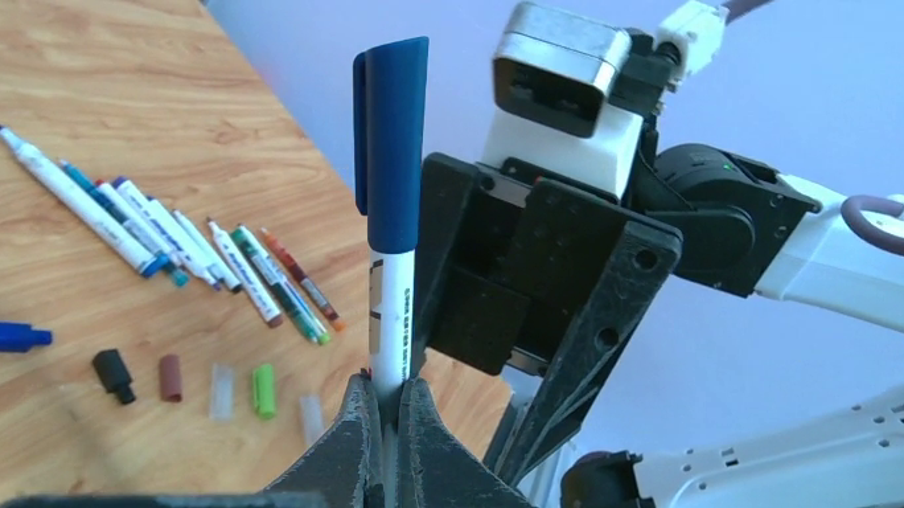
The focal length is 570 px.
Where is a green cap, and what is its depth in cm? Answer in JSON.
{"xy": [262, 376], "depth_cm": 42.1}
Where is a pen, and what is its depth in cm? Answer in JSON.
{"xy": [36, 162], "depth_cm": 37.6}
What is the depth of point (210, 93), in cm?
61.4
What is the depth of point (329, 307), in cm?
53.3
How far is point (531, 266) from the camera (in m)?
0.241
